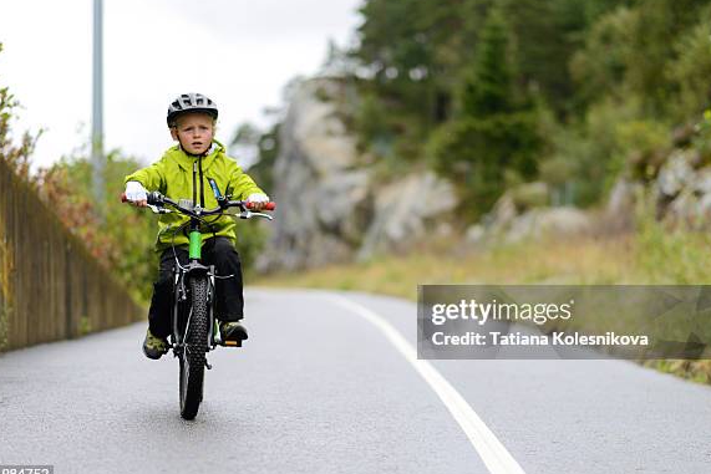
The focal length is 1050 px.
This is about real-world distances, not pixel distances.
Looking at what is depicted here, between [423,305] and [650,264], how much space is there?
9.57 meters

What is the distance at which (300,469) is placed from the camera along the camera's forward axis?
18.0 feet

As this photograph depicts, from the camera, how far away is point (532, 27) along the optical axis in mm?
57790

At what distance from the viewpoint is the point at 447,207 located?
50.7 m

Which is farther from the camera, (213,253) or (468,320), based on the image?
(468,320)

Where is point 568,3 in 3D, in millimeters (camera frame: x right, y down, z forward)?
(11366, -12496, 56239)

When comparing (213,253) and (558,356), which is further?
(558,356)

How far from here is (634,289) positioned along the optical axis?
43.8ft

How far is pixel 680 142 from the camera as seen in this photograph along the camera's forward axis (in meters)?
24.2

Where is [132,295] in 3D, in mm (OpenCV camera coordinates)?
(-3903, 1025, 18396)

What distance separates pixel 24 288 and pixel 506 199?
33966 millimetres

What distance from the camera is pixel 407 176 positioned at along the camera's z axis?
59804 mm

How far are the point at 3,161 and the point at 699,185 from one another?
13.7 meters

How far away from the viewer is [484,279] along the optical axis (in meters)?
23.1

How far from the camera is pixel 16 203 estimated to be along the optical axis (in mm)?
11313

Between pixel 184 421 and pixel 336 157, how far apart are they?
2417 inches

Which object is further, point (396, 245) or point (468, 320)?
point (396, 245)

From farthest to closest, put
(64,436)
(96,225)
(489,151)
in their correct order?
(489,151)
(96,225)
(64,436)

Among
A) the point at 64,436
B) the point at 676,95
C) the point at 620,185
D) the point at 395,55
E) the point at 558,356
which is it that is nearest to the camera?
the point at 64,436

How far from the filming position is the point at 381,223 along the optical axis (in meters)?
56.9

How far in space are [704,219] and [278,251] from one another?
198 ft

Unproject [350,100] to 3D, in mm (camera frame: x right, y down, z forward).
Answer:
(-341, -9367, 71942)

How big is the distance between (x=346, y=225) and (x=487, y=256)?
3711 cm
